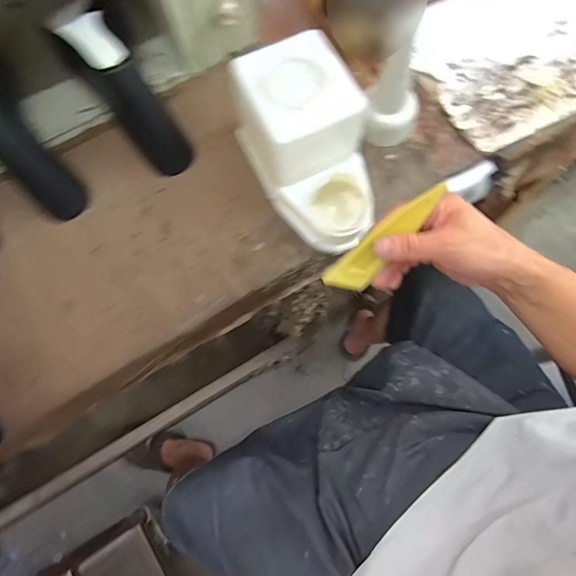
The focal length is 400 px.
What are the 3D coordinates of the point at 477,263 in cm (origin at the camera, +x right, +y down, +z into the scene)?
(15.5, -2.0, 33.0)

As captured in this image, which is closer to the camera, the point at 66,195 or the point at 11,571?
the point at 66,195

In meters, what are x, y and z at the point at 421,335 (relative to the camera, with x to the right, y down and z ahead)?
(0.210, 0.074, 0.630)

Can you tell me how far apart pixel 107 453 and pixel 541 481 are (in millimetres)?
919

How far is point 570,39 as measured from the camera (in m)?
0.536

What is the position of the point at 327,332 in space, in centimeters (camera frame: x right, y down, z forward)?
(10.8, 12.4, 111.3)

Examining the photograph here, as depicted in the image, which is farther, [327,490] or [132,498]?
[132,498]

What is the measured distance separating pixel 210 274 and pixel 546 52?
0.522m

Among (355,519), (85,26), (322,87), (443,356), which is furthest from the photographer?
(443,356)

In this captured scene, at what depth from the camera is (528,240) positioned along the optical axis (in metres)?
1.211

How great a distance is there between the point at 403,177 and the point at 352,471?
1.257 feet

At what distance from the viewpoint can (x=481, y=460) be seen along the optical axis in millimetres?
354

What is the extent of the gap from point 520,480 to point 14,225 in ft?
1.888

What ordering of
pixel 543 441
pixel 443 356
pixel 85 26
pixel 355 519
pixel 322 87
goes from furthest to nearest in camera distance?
pixel 443 356 > pixel 355 519 > pixel 85 26 > pixel 322 87 > pixel 543 441

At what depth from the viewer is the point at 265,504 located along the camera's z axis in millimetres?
544

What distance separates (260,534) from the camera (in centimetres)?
52.7

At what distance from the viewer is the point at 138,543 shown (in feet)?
2.672

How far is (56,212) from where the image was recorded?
0.467 metres

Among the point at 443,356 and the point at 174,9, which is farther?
the point at 443,356

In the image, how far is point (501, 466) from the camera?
335 millimetres

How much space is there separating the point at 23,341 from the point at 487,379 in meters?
0.587

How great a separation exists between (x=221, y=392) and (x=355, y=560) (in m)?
0.582

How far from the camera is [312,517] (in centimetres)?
49.9
